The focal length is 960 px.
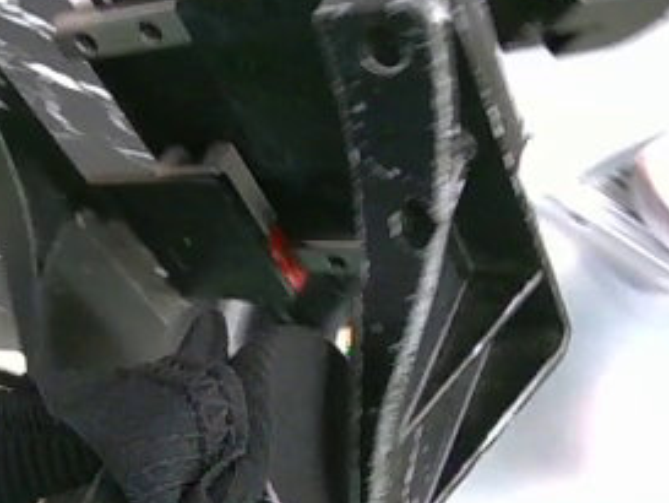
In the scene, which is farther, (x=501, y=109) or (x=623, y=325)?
(x=623, y=325)

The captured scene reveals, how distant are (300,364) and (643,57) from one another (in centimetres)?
41.2

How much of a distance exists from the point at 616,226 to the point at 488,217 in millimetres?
779

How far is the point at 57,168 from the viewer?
0.243 meters

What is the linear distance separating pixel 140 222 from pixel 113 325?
0.030 metres

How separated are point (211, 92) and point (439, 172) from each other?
3.07 inches

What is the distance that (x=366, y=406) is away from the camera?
188 millimetres

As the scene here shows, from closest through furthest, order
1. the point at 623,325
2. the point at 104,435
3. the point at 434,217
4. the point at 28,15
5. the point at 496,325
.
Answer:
the point at 104,435
the point at 434,217
the point at 496,325
the point at 28,15
the point at 623,325

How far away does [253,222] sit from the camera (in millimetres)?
247

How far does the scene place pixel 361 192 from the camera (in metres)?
0.184

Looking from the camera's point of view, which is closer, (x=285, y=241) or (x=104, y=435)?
(x=104, y=435)

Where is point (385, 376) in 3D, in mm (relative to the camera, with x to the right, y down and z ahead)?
(10, 24, 187)

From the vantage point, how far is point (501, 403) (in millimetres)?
219

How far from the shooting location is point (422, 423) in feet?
0.663

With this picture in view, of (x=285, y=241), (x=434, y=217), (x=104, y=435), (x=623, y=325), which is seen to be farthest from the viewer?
(x=623, y=325)

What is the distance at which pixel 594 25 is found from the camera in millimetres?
302

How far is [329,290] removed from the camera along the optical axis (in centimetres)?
26.5

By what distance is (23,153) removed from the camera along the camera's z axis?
0.233 metres

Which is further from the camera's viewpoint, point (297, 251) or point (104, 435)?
point (297, 251)

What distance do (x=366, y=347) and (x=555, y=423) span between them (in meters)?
0.622

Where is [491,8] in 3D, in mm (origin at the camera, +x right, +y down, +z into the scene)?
(46, -72, 300)

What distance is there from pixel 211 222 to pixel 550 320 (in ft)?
0.291

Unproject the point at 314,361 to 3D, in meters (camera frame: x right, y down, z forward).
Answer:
(-0.004, 0.021, 0.184)
